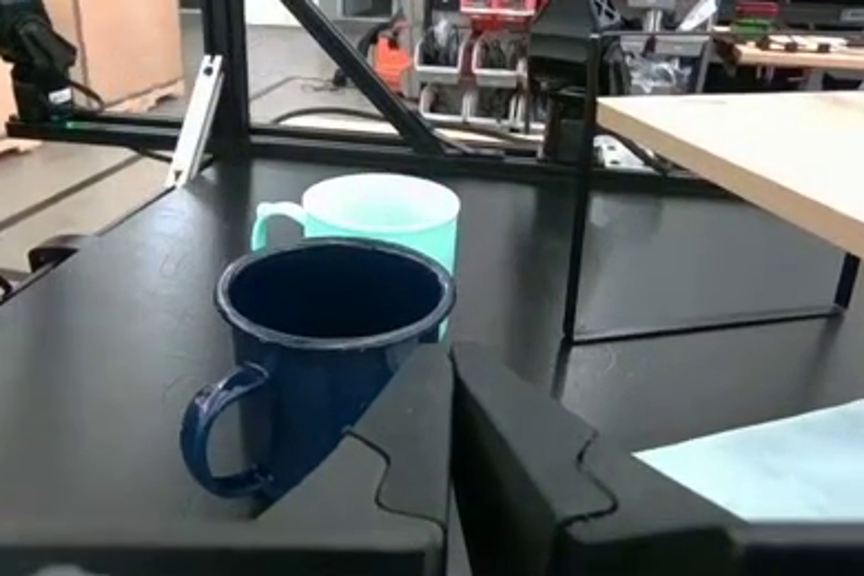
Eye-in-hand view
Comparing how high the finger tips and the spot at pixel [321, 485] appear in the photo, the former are higher.
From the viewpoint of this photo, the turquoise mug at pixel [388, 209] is 0.429 m away.
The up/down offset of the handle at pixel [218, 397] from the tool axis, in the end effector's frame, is 0.094 m down.
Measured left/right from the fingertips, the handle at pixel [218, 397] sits 0.071 m to the left.
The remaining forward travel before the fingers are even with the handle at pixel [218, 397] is 0.141 m.
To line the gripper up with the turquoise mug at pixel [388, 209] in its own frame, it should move 0.003 m to the left and 0.073 m down.
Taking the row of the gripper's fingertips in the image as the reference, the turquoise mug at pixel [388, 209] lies above it.
